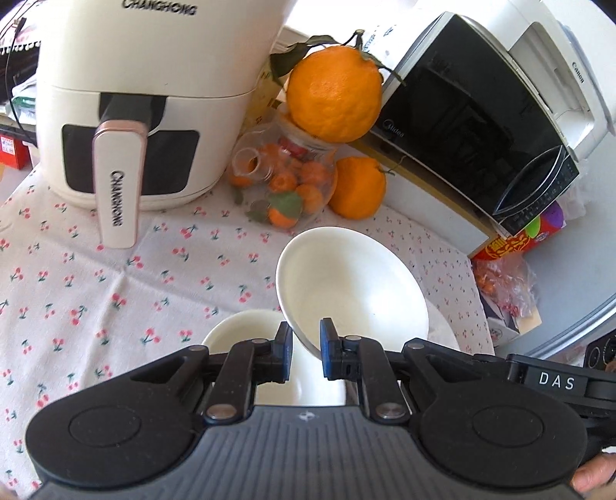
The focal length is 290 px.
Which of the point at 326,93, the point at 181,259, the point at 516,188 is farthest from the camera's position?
the point at 516,188

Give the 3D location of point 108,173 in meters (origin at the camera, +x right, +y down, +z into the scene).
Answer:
(-0.127, -0.057, 0.147)

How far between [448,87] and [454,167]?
0.150 m

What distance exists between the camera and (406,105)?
357 millimetres

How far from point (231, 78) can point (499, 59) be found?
0.389 metres

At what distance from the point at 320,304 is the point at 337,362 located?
3.24 inches

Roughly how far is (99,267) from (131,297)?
0.044 metres

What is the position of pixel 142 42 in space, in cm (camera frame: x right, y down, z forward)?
(-10.8, -14.5, 12.4)

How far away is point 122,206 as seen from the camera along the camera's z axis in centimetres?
17.4

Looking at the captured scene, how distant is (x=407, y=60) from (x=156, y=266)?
1.340 ft

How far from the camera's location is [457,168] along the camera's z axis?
1.417 feet

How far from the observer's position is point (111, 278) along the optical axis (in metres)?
0.213

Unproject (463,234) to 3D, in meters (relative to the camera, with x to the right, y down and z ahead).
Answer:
(0.372, -0.063, 0.601)

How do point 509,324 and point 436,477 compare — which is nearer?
point 436,477

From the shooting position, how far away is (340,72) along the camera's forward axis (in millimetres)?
205

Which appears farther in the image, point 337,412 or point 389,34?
point 389,34

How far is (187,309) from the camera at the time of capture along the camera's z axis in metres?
0.237

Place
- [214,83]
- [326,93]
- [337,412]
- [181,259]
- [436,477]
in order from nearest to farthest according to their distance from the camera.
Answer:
1. [436,477]
2. [337,412]
3. [214,83]
4. [326,93]
5. [181,259]

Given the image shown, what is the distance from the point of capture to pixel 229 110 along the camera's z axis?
0.221m

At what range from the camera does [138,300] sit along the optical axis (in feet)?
0.711

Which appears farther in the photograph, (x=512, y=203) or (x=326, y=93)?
(x=512, y=203)

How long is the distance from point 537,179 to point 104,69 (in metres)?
0.667

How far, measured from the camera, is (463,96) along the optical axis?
0.335 m
